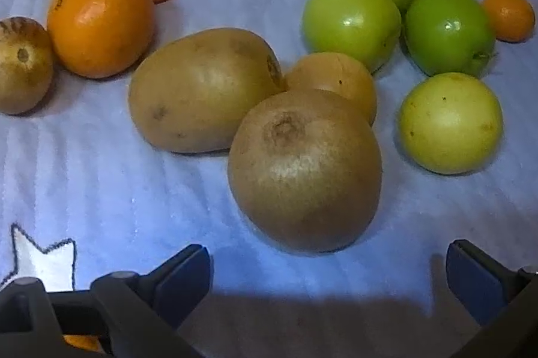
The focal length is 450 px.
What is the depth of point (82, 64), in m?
0.190
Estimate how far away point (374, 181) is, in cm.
15.4
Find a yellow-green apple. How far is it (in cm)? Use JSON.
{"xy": [450, 122], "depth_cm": 18.8}
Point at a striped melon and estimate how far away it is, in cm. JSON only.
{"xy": [14, 65], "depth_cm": 16.1}
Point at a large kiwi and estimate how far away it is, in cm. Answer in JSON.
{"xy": [305, 170], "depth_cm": 13.8}
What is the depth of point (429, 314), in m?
0.168
